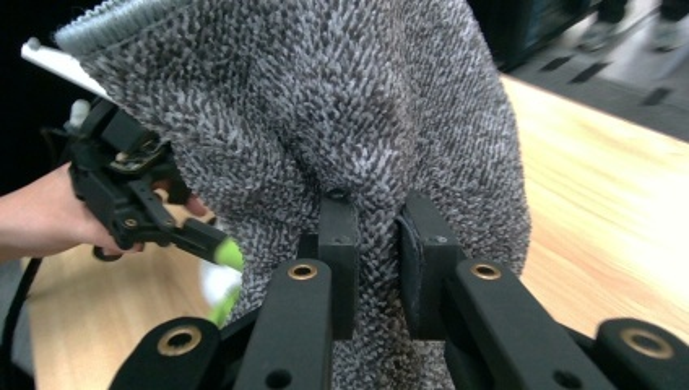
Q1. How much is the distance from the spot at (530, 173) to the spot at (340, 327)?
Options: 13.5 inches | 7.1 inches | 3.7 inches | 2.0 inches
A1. 13.5 inches

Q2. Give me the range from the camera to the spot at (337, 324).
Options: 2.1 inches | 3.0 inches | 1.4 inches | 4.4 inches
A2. 3.0 inches

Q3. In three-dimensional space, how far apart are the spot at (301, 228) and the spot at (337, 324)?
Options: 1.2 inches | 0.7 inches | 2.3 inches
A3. 1.2 inches

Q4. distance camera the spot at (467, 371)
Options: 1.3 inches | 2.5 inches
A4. 2.5 inches

